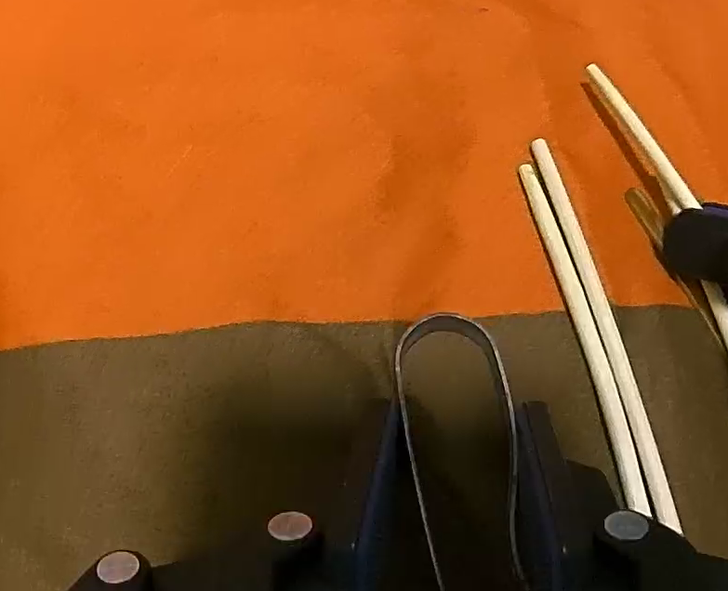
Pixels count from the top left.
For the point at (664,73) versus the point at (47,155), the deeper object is the point at (664,73).
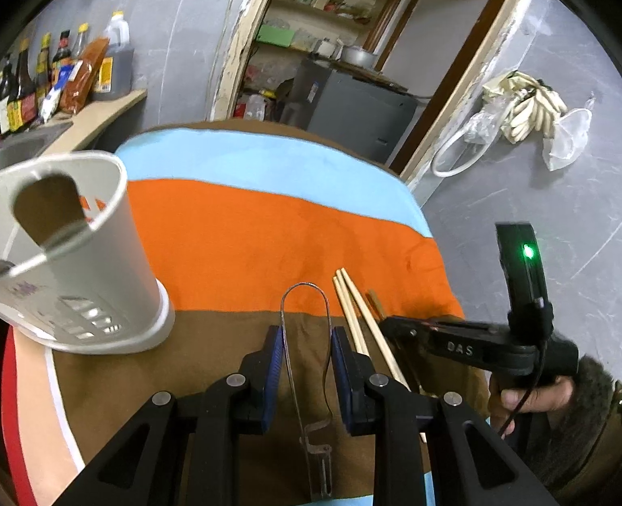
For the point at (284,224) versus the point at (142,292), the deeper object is the point at (284,224).
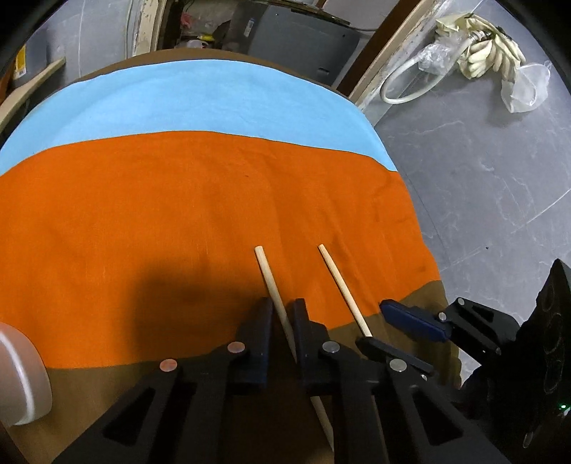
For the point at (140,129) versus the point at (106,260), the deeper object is the point at (140,129).
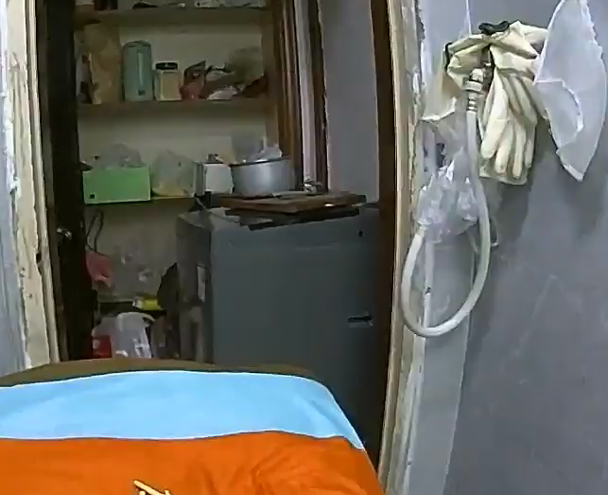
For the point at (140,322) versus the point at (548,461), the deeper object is the point at (140,322).
